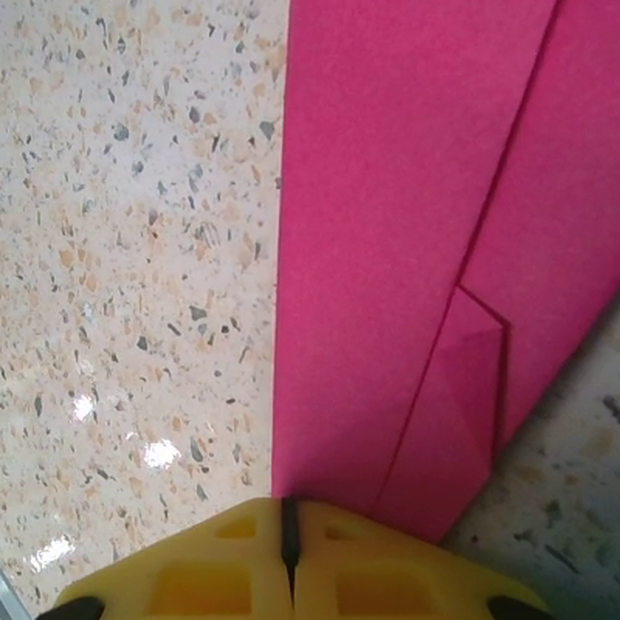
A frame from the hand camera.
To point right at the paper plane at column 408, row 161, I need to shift 1.3 cm to the right and 5.6 cm up.
